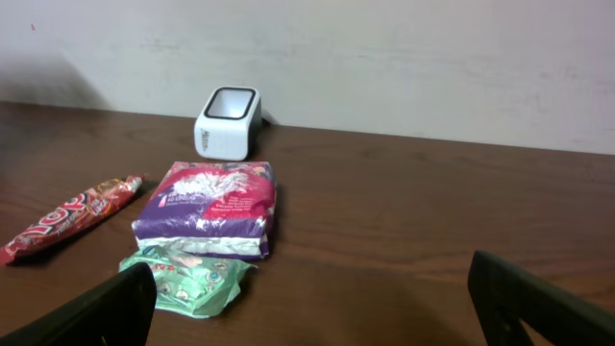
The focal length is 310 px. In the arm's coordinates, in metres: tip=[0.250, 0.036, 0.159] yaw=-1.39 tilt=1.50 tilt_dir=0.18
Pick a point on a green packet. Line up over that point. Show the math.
Green packet: pixel (197, 280)
Spot straight below the gripper: below the picture
Gap right in the picture ≈ -0.086 m
Gap up in the picture ≈ 0.113 m
Picture right, in the arm's axes = (cos(yaw), sin(yaw)) = (cos(-1.39), sin(-1.39)) = (0.180, -0.984)
Picture up, in the arm's axes = (-sin(yaw), cos(yaw)) = (0.984, 0.180)
Move = gap right * picture right + gap up * picture up = -0.086 * (0.180, -0.984) + 0.113 * (0.984, 0.180) = (0.096, 0.105) m
Target = tip + move = (0.250, 0.036) + (0.096, 0.105) = (0.346, 0.141) m
Distance to move = sqrt(0.096^2 + 0.105^2) = 0.142 m
Lined up already (within 0.02 m)? 0.142 >= 0.02, so no
